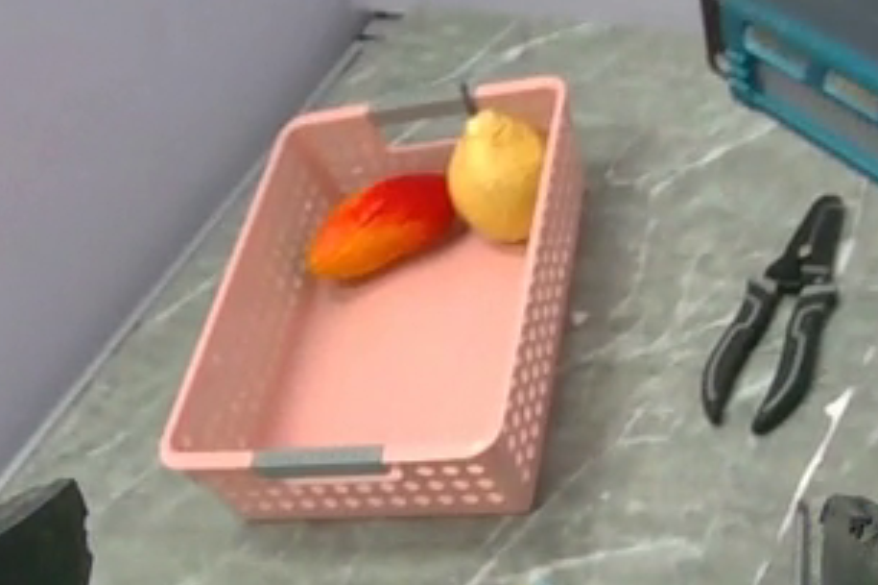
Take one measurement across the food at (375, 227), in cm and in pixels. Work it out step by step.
True size ≈ 10.4 cm
Edge pixels: (307, 260), (448, 194)
Apparent size = √((448 - 307)² + (260 - 194)²) = 156 px
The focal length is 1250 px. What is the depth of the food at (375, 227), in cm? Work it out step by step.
Distance from the camera = focal length · true size / apparent size = 1250 · 10.4 / 156 = 83.3 cm
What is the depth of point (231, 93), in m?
1.03
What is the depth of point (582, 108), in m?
0.92
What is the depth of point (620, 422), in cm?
72.5
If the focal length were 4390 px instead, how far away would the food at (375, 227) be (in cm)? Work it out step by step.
Distance from the camera = focal length · true size / apparent size = 4390 · 10.4 / 156 = 292.7 cm
